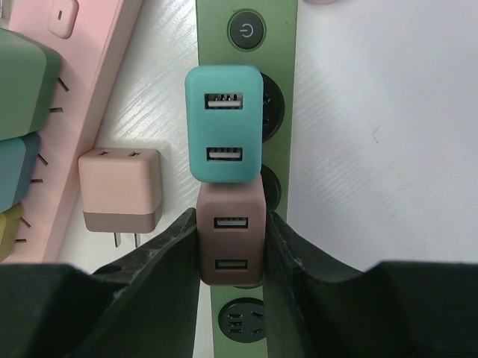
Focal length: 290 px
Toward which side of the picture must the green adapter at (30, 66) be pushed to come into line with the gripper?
right

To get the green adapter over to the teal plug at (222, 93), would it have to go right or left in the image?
right

